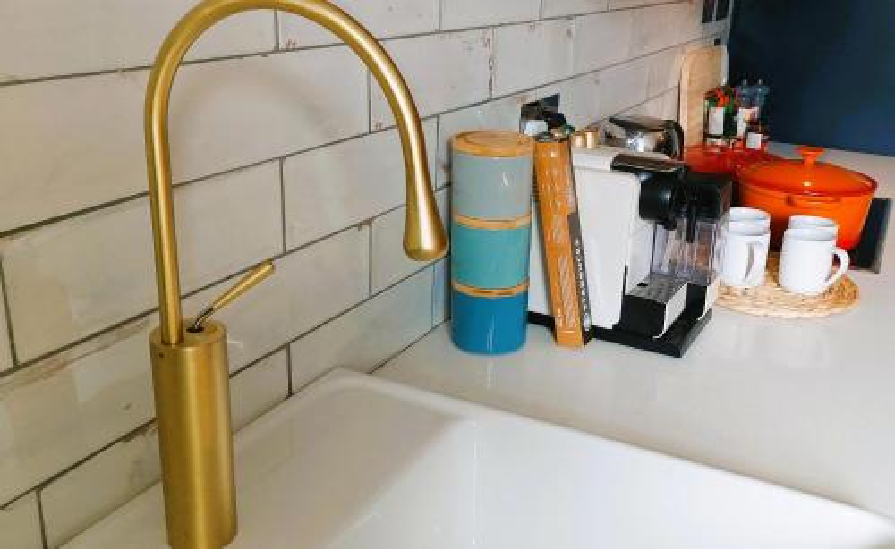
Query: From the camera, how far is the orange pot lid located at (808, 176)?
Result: 8 feet
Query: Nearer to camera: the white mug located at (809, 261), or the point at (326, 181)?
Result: the point at (326, 181)
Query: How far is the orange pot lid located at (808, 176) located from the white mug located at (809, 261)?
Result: 1 foot
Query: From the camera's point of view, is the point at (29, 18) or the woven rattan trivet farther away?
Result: the woven rattan trivet
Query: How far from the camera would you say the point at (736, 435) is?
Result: 6 feet
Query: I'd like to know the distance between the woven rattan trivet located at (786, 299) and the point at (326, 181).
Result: 3 feet
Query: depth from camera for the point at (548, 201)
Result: 7 feet
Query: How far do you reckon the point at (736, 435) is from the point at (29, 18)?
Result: 3 feet
